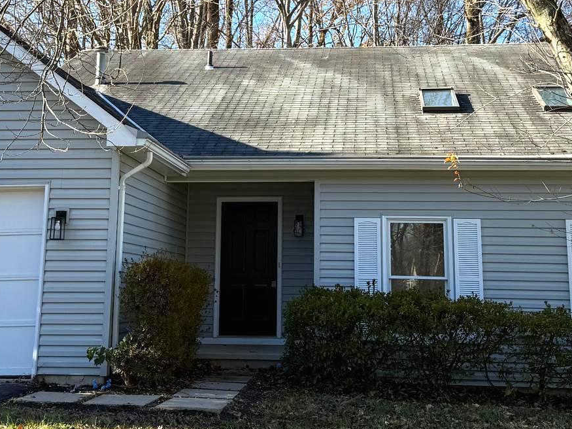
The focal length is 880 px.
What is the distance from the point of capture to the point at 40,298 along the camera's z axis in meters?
10.4

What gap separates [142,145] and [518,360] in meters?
5.07

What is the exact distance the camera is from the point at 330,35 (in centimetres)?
2510

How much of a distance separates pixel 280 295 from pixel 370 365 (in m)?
2.89

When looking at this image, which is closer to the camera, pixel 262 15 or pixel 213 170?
pixel 213 170

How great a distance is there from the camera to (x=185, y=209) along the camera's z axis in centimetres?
1338

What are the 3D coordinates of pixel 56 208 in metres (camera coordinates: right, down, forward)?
(-2.71, -0.09, 10.38)

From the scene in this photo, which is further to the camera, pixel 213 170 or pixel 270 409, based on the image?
pixel 213 170

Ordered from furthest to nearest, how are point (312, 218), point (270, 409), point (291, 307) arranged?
point (312, 218)
point (291, 307)
point (270, 409)

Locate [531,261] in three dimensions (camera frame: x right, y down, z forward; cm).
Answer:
(320, 59, 1170)

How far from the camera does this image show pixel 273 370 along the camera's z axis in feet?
38.8

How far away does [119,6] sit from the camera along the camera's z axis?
723cm

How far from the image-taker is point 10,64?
1043cm

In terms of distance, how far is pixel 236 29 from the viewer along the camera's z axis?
24.7m

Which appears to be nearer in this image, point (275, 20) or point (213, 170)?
point (213, 170)

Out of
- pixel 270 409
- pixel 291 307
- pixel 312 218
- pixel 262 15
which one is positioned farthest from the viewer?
pixel 262 15

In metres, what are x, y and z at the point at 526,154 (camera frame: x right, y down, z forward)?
(3.13, -0.79, 11.45)

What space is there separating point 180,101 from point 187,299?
436 cm

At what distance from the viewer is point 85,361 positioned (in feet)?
33.7

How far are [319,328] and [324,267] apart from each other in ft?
4.76

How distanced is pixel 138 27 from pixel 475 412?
13041 mm

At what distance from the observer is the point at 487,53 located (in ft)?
50.5

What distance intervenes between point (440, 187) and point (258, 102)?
346 cm
